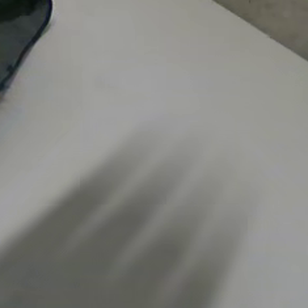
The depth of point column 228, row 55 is 557 mm.
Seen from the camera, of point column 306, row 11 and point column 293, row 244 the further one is point column 306, row 11.
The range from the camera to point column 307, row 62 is 633 mm.
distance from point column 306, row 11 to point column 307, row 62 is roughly 64 mm
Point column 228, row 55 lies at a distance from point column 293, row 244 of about 279 mm.
